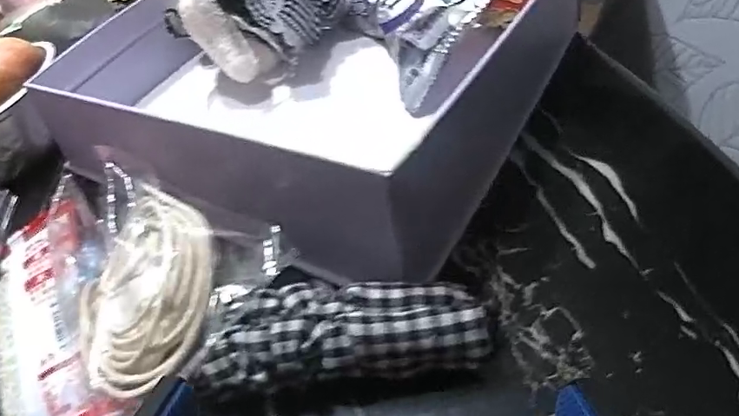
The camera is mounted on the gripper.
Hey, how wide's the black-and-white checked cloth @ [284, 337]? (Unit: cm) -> 2.5
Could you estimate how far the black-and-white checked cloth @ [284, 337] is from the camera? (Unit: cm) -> 14.3
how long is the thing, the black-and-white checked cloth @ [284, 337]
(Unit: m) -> 0.081
